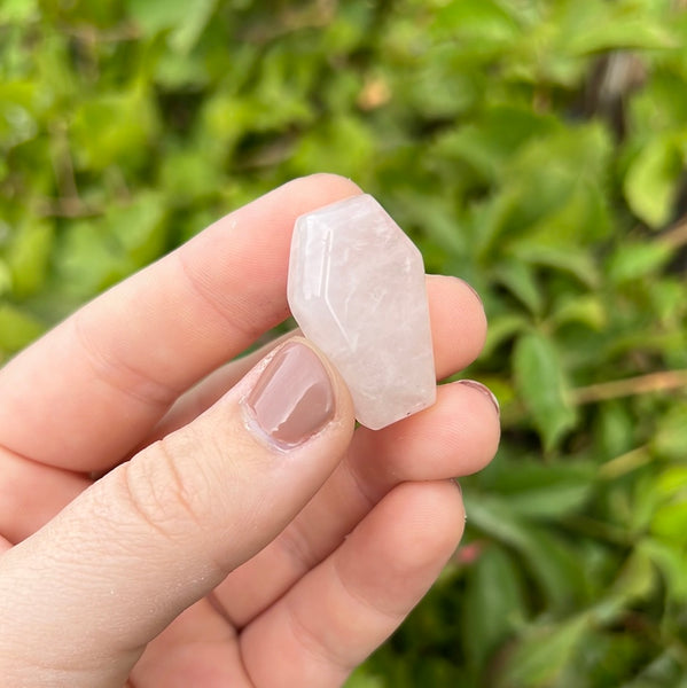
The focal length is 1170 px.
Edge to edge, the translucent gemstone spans 1.7 cm.
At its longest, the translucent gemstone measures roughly 3.0 cm.
